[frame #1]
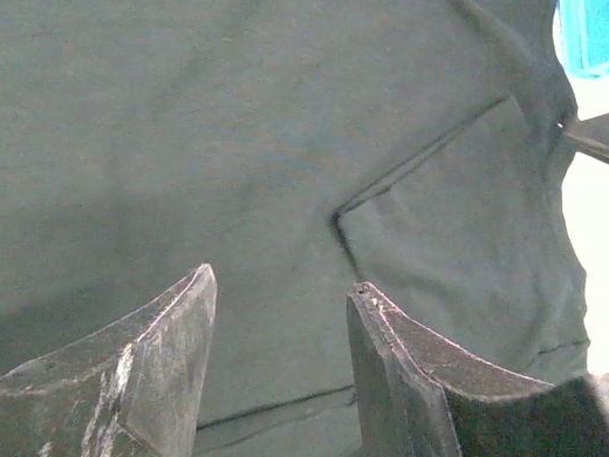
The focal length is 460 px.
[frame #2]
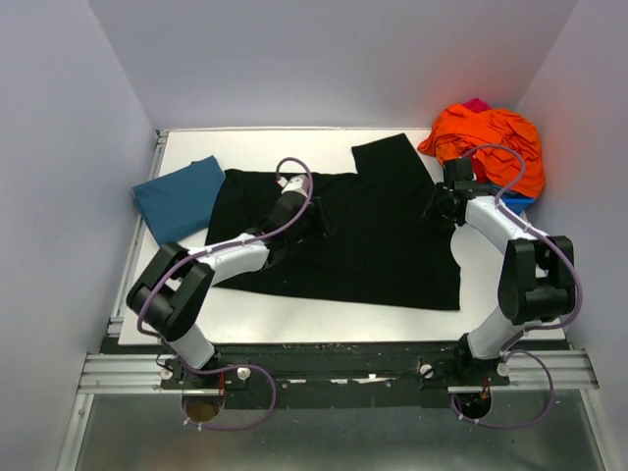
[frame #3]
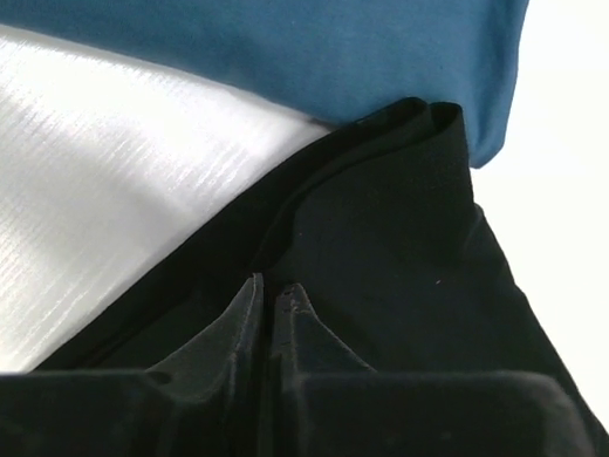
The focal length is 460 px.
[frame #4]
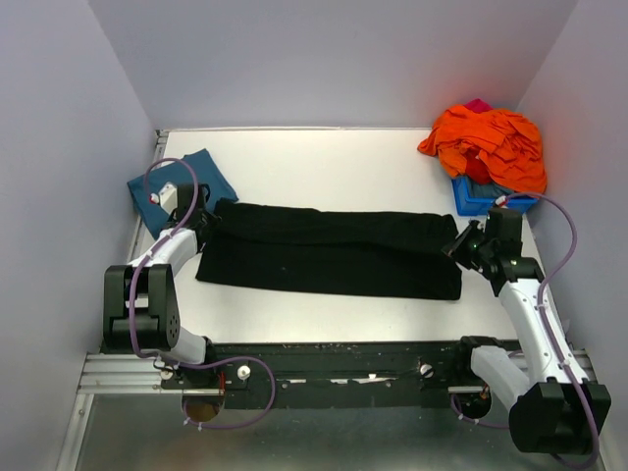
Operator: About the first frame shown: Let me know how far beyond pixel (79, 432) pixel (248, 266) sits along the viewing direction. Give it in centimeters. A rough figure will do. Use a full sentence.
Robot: Pixel (248, 266) is farther from the camera than pixel (79, 432) by 17 centimeters.
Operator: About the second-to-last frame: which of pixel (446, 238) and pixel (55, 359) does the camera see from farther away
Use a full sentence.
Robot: Of pixel (446, 238) and pixel (55, 359), the more distant from the viewpoint is pixel (446, 238).
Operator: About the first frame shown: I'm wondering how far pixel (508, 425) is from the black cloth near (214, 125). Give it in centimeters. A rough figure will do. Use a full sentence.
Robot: Taking depth into account, the black cloth near (214, 125) and pixel (508, 425) are 20 centimeters apart.
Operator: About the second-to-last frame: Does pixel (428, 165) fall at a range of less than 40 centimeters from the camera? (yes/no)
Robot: yes
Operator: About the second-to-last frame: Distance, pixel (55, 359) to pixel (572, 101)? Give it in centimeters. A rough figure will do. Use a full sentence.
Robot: As the crow flies, pixel (55, 359) to pixel (572, 101) is 28 centimeters.
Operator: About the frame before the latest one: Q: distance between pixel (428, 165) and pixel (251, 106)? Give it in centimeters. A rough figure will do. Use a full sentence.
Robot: Pixel (251, 106) lies at a distance from pixel (428, 165) of about 8 centimeters.
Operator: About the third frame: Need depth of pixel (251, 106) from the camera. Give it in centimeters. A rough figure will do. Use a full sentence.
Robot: Relative to the camera, pixel (251, 106) sits at a depth of 18 centimeters.
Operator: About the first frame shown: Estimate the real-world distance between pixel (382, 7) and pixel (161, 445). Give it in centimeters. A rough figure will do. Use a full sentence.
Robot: From pixel (382, 7) to pixel (161, 445) it is 27 centimeters.
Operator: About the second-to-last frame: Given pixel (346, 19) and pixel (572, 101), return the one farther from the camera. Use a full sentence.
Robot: From the camera's viewpoint, the farther of pixel (346, 19) and pixel (572, 101) is pixel (572, 101).
